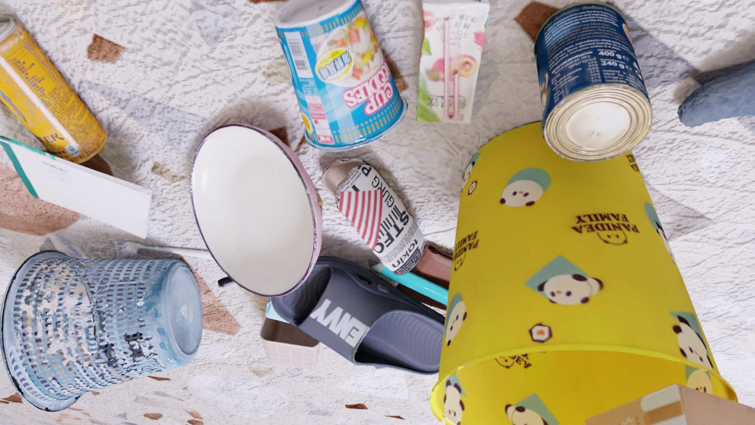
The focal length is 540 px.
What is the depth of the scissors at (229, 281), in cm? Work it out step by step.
Edges: (217, 284), (343, 243)
Actual span across the line of sight ~ 17.4 cm
Apparent span = sqrt((343 - 217)**2 + (284 - 243)**2) = 133 px
Distance from the camera = focal length * actual span / apparent span = 540 * 17.4 / 133 = 70.6 cm
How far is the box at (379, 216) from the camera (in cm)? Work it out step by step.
Edges: (335, 161), (416, 265)
Actual span across the line of sight ~ 15.3 cm
Apparent span = sqrt((416 - 335)**2 + (265 - 161)**2) = 132 px
Distance from the camera = focal length * actual span / apparent span = 540 * 15.3 / 132 = 62.6 cm
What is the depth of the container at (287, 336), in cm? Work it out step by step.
Edges: (263, 322), (314, 367)
Actual span across the line of sight ~ 10.7 cm
Apparent span = sqrt((314 - 263)**2 + (367 - 322)**2) = 68 px
Distance from the camera = focal length * actual span / apparent span = 540 * 10.7 / 68 = 85.0 cm
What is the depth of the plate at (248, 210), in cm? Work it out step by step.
Edges: (255, 127), (255, 294)
Actual span across the line of sight ~ 18.2 cm
Apparent span = 294 - 127 = 167 px
Distance from the camera = focal length * actual span / apparent span = 540 * 18.2 / 167 = 58.9 cm
